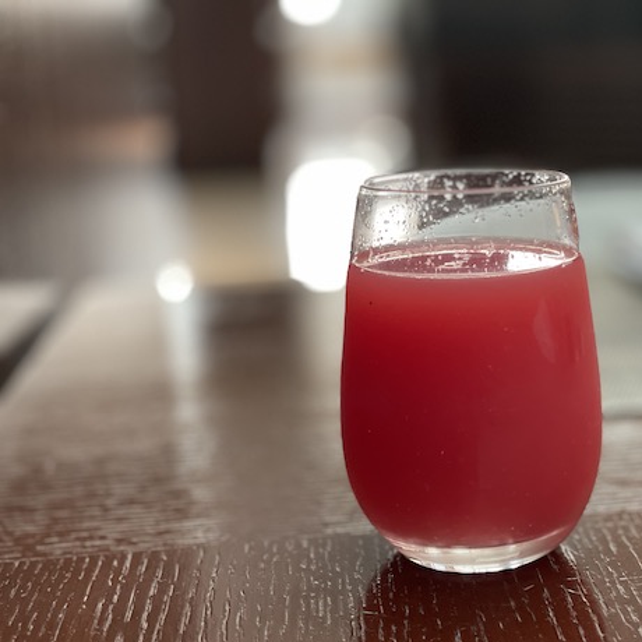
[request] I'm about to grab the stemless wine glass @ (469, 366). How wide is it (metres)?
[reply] It measures about 0.065 metres.
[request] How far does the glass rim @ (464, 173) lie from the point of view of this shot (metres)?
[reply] I'd estimate 0.479 metres.
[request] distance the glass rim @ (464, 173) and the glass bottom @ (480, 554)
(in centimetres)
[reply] It comes to 10.7 centimetres.
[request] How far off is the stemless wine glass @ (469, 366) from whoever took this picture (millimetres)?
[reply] Looks like 438 millimetres.
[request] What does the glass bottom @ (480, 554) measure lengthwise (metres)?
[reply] Probably 0.042 metres.
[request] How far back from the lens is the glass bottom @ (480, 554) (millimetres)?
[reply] 449 millimetres from the camera.
